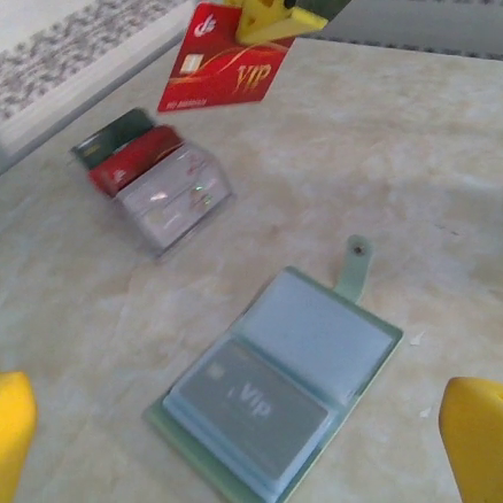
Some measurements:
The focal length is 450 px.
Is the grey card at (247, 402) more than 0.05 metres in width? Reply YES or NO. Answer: YES
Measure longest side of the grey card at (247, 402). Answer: 0.094 metres
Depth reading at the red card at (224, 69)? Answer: 0.221 metres
